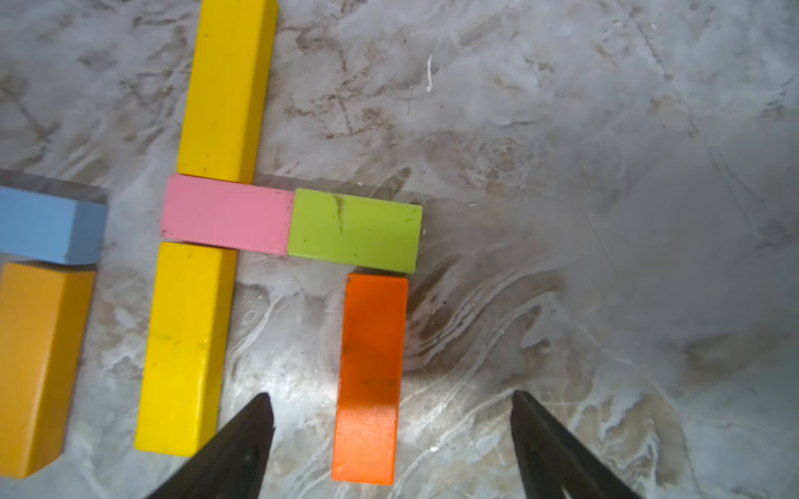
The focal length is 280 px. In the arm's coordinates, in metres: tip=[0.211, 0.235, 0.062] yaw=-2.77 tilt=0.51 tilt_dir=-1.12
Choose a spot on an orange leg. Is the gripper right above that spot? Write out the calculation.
Orange leg: at (372, 375)
Going straight down, the gripper lands at: (398, 369)
Error right in the picture ≈ -0.011 m
Error up in the picture ≈ -0.002 m
Picture right, in the arm's axes = (cos(yaw), sin(yaw)) = (cos(-2.77), sin(-2.77)) = (-0.932, -0.363)
Picture up, in the arm's axes = (-sin(yaw), cos(yaw)) = (0.363, -0.932)
Move = error right × picture right + error up × picture up = -0.011 × (-0.932, -0.363) + (-0.002) × (0.363, -0.932) = (0.010, 0.006) m
New position = tip + move = (0.211, 0.235) + (0.010, 0.006) = (0.221, 0.241) m
Distance to move = √(0.010² + 0.006²) = 0.012 m
Lined up (within 0.02 m)? 0.012 < 0.02, so yes
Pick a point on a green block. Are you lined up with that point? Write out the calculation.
Green block: at (354, 231)
Going straight down, the gripper lands at: (398, 369)
Error right in the picture ≈ -0.021 m
Error up in the picture ≈ 0.060 m
Picture right, in the arm's axes = (cos(yaw), sin(yaw)) = (cos(-2.77), sin(-2.77)) = (-0.932, -0.363)
Picture up, in the arm's axes = (-sin(yaw), cos(yaw)) = (0.363, -0.932)
Move = error right × picture right + error up × picture up = -0.021 × (-0.932, -0.363) + 0.060 × (0.363, -0.932) = (0.041, -0.048) m
New position = tip + move = (0.211, 0.235) + (0.041, -0.048) = (0.252, 0.187) m
Distance to move = √(0.041² + (-0.048)²) = 0.063 m
Lined up (within 0.02 m)? 0.063 ≥ 0.02, so no
